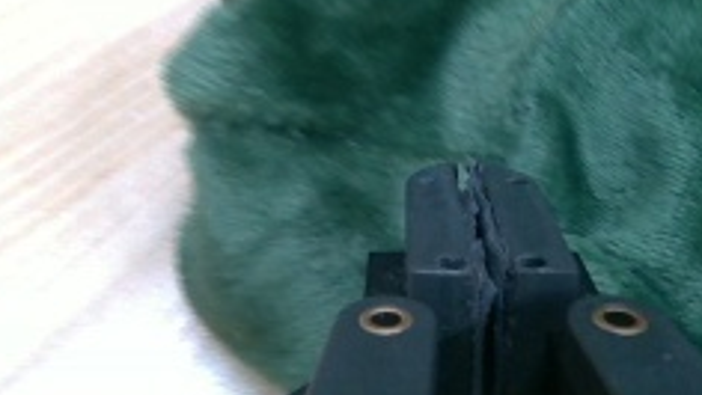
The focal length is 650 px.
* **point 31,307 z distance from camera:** 0.147 m
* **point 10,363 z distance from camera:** 0.141 m
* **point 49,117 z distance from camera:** 0.167 m
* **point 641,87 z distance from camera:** 0.130 m
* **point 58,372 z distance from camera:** 0.141 m
